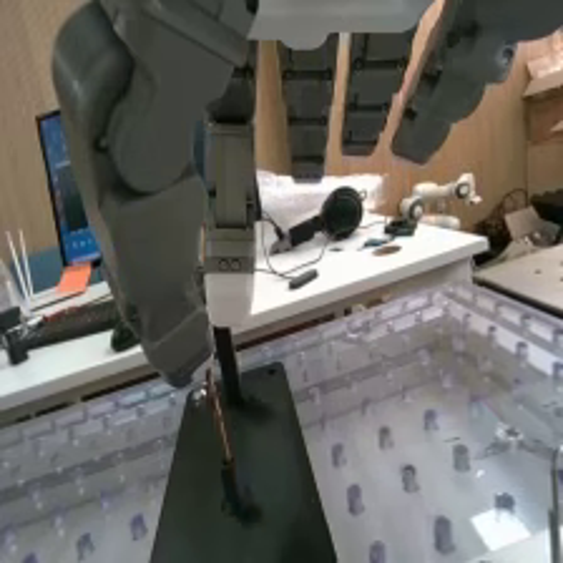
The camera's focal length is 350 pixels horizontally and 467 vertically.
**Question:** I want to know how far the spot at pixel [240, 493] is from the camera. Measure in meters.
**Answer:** 0.144 meters or so.

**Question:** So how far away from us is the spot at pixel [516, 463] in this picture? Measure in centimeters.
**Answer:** Depth: 14.1 centimeters.

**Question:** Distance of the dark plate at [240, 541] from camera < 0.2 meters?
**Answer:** yep

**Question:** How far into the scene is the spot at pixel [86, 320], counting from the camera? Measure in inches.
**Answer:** I'd estimate 29.5 inches.

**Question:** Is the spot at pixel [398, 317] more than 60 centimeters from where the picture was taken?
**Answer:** nope

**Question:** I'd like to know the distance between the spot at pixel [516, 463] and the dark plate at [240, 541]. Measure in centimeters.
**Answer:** Estimated: 11.5 centimeters.

